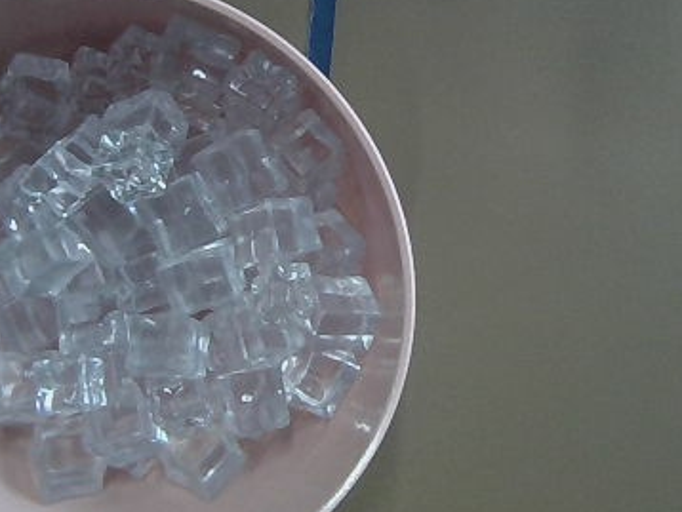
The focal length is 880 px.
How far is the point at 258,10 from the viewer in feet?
1.17

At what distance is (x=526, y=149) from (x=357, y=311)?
104 mm

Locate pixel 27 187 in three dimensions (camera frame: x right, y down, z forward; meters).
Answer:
(-0.107, -0.024, 0.308)

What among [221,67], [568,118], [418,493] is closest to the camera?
[221,67]

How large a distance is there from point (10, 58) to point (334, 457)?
17.9 cm

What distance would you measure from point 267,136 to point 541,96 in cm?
12.2

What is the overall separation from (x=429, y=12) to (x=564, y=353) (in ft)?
0.51

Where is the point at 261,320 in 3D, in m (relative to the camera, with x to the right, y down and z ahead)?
(-0.028, 0.023, 0.318)

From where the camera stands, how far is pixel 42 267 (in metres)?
0.32

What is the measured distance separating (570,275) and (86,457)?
204mm

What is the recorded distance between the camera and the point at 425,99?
0.36 m

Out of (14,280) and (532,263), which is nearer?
(14,280)

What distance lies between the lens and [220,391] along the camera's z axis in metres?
0.33

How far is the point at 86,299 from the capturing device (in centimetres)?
32.1

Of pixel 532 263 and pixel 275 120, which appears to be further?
pixel 532 263

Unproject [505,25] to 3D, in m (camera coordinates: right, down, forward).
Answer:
(0.067, -0.094, 0.351)

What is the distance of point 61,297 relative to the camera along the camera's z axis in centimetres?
32.0

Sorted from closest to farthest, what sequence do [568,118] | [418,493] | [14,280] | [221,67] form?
[221,67] < [14,280] < [568,118] < [418,493]

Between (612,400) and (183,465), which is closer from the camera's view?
(183,465)

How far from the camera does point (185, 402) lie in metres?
0.33

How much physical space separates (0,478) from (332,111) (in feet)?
0.61

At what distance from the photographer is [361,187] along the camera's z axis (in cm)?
30.6

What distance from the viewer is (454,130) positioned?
0.36 metres
